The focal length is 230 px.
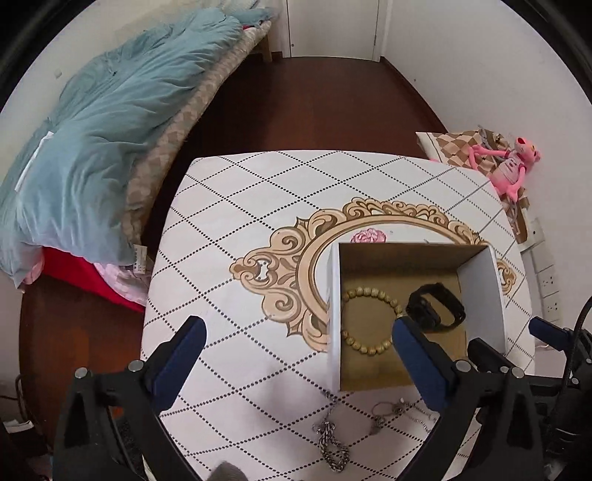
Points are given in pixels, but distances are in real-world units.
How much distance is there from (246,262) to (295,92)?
1422 mm

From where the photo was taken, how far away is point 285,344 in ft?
0.718

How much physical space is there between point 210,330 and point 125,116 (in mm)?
393

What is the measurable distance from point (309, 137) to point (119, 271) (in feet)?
3.229

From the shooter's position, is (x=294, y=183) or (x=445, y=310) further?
(x=294, y=183)

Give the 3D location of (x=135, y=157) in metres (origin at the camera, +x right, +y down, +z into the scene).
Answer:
(-0.295, -0.171, 0.309)

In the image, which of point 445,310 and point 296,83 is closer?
point 445,310

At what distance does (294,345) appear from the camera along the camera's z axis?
218 millimetres

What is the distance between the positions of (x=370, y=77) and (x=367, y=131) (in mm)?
880

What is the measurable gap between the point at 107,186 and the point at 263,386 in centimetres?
34.2

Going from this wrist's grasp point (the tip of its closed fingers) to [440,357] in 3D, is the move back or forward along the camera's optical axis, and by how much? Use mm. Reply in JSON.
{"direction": "back", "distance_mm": 60}

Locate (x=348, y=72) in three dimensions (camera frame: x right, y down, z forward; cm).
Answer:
(41.1, -144.7, 138.7)

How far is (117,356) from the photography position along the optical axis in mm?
595

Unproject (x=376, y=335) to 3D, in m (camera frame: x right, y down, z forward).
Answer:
(0.082, 0.088, 0.216)

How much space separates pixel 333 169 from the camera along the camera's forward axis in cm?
31.3

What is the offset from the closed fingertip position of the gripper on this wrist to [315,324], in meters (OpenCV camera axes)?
(0.019, 0.041, 0.096)

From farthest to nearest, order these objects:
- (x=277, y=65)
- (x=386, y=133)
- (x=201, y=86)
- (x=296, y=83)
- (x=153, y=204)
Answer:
(x=277, y=65), (x=296, y=83), (x=386, y=133), (x=201, y=86), (x=153, y=204)

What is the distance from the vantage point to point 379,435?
17.0cm

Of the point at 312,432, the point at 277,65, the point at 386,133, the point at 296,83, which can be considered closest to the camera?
the point at 312,432

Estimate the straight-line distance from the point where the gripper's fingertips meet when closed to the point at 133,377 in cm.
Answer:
9.5

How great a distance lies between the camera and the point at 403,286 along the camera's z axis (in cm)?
23.5

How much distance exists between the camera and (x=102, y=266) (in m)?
0.289

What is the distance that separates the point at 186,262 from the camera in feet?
0.854

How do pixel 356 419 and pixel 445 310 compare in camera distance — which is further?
pixel 445 310

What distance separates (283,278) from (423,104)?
5.031ft

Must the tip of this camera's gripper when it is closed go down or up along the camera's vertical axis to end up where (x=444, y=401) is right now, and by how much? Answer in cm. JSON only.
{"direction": "down", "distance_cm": 1.8}

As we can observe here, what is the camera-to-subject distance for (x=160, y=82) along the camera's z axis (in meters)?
0.331
